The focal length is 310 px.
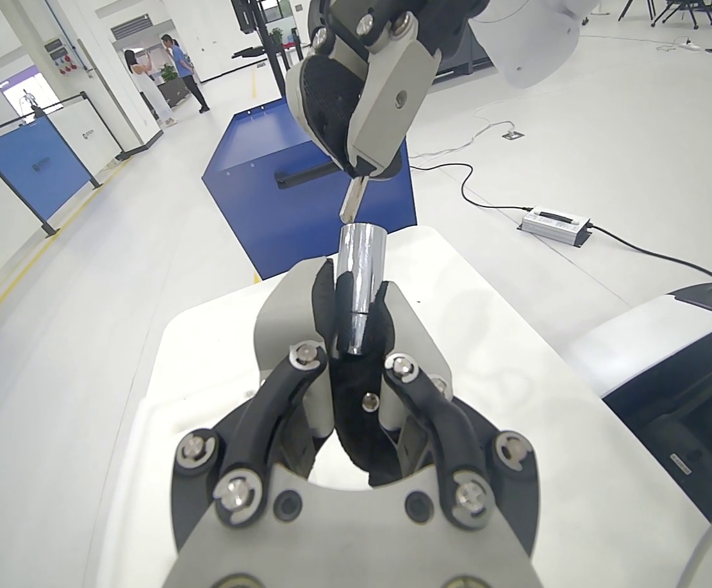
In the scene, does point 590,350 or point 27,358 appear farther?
point 27,358

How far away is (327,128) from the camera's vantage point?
121mm

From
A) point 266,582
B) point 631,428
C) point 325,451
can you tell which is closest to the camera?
point 266,582

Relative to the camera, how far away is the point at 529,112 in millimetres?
2484

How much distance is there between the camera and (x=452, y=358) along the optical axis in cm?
41.8

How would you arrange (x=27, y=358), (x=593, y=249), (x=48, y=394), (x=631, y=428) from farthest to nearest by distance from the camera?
(x=27, y=358) → (x=48, y=394) → (x=593, y=249) → (x=631, y=428)

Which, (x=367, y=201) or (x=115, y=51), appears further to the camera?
(x=115, y=51)

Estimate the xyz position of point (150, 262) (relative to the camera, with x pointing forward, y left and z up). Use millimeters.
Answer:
(2158, 1469, 225)

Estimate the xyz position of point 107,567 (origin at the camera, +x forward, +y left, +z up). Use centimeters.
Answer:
(29.2, 26.0, -28.7)

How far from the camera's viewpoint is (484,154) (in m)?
2.151

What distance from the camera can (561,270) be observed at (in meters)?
1.249

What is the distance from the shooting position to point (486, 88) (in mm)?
3168

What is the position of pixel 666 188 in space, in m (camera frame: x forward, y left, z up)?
(1.449, -1.589, 0.537)

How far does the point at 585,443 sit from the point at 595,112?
115.65 inches

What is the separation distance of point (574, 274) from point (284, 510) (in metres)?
1.474

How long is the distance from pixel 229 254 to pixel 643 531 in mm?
2080

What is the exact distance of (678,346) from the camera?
56.5 cm

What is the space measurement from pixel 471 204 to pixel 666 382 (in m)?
1.374

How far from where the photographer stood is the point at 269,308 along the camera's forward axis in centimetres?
9.6

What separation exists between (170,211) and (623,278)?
3.291 m

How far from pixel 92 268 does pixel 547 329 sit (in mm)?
3060

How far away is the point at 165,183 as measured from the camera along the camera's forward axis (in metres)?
3.487

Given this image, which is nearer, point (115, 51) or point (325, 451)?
point (325, 451)
